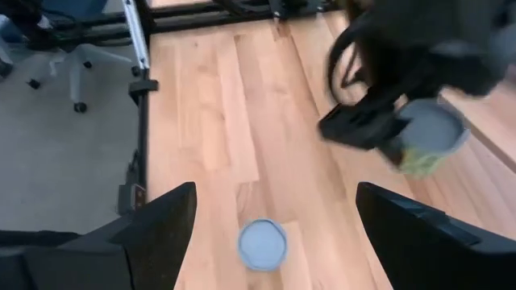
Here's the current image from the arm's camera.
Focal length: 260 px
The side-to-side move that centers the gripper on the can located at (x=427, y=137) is 0.157 meters right.
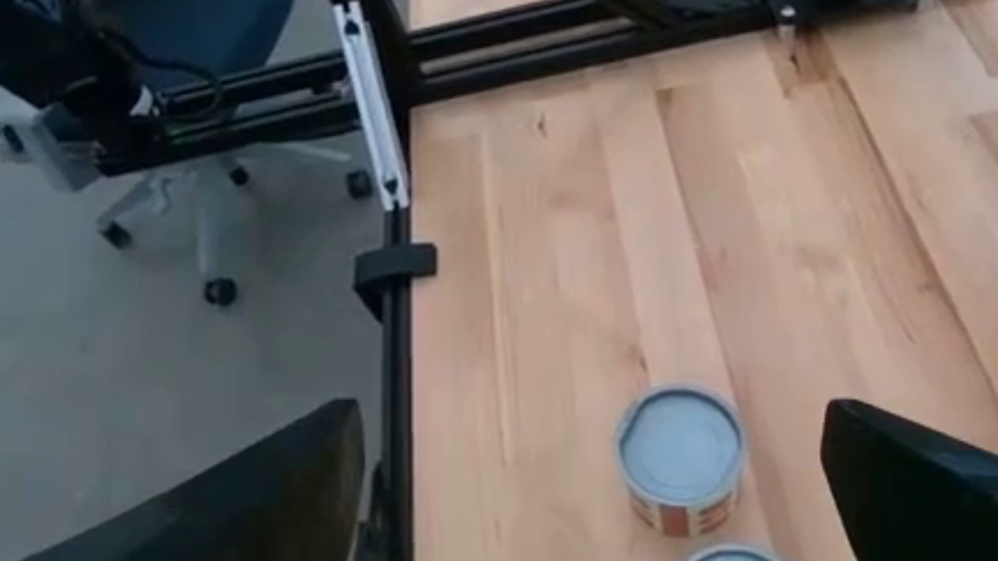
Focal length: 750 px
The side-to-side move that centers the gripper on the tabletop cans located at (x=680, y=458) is 0.061 meters right.
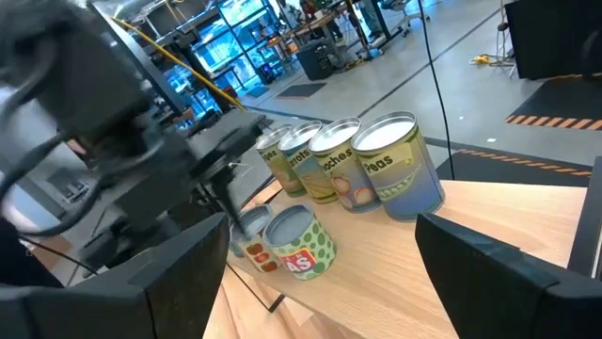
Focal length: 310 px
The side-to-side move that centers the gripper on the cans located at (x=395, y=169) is 0.083 meters right.
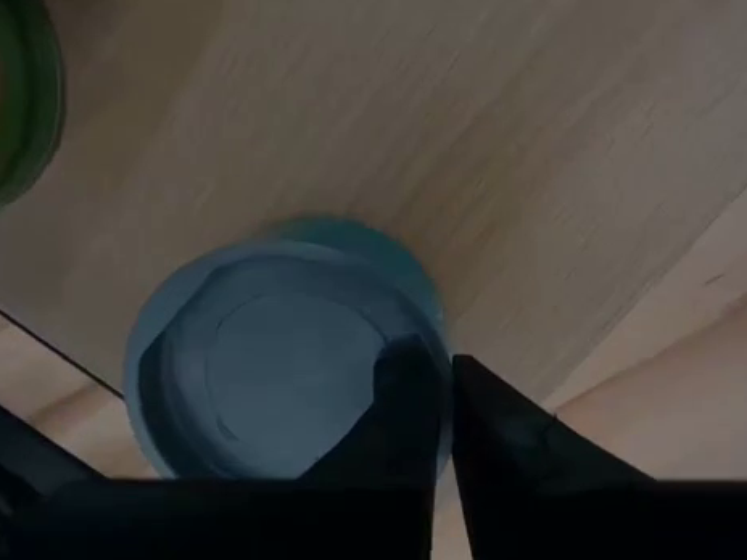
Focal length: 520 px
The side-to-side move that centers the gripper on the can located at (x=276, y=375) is 0.038 meters left.
